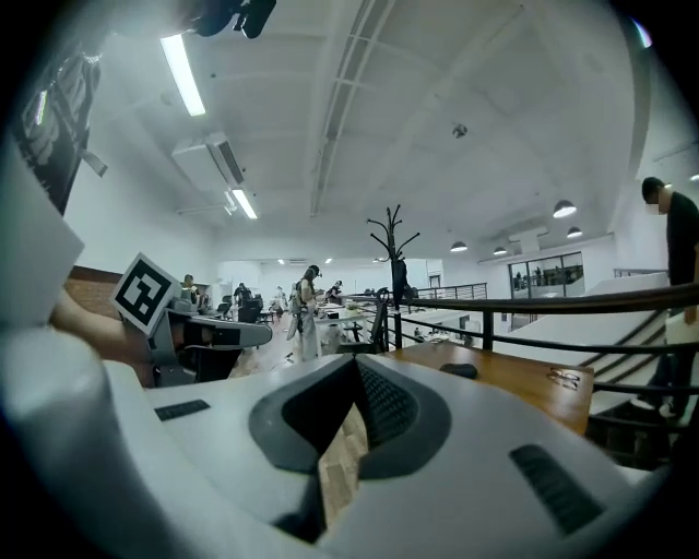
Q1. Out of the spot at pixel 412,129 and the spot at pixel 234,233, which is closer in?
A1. the spot at pixel 412,129

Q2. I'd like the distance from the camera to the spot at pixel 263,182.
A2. about 304 centimeters

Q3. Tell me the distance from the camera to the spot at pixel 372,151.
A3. about 265 centimeters

